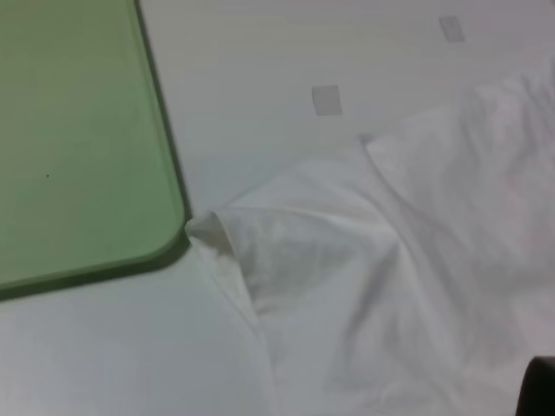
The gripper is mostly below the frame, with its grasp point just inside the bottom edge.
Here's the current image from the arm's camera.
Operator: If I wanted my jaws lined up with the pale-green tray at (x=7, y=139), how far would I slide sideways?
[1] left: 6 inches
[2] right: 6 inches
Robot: [1] left: 6 inches
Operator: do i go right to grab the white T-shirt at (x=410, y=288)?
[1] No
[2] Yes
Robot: [2] Yes
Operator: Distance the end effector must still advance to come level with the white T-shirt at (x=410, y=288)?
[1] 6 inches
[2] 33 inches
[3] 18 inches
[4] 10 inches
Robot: [4] 10 inches
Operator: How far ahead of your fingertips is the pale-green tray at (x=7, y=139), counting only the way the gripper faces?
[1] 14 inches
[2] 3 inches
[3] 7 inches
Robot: [1] 14 inches
